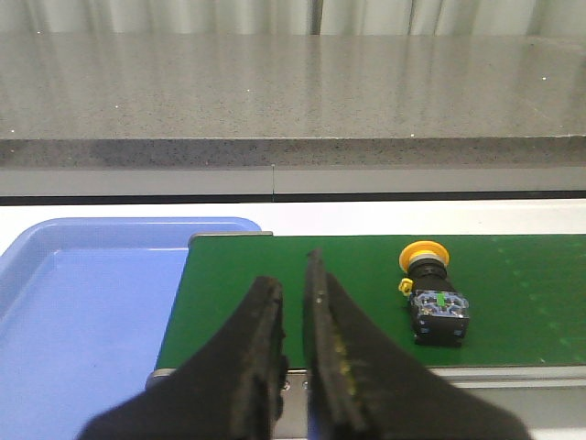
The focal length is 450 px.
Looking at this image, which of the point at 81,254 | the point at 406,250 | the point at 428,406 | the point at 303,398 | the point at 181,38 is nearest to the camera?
the point at 428,406

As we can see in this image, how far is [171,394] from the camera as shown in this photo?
2.51 inches

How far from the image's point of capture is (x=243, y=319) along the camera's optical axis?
91 mm

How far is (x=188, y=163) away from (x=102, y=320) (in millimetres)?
221

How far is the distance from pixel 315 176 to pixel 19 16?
0.88m

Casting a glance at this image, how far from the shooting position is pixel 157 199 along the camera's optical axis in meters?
0.60

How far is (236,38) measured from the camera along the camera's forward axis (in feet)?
3.43

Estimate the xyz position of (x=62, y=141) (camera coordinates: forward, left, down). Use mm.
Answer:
(548, 280, -70)

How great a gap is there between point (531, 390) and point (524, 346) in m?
0.03

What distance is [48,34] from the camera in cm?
103.4

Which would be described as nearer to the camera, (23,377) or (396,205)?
(23,377)

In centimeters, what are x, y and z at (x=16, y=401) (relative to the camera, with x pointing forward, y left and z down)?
(34.8, 21.4, 15.6)

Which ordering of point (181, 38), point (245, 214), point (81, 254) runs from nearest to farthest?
point (81, 254)
point (245, 214)
point (181, 38)

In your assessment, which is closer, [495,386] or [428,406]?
[428,406]

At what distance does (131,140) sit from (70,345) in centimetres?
25.1

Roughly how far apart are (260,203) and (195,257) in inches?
8.18

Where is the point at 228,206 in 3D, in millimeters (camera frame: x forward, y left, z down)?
(593, 86, 9)

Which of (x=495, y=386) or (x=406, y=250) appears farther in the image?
(x=406, y=250)

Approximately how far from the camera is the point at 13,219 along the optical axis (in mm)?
562

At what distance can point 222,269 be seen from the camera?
1.268ft

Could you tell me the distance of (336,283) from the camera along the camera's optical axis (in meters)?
0.11

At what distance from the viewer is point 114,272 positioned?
479mm

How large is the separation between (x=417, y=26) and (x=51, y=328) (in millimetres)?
987
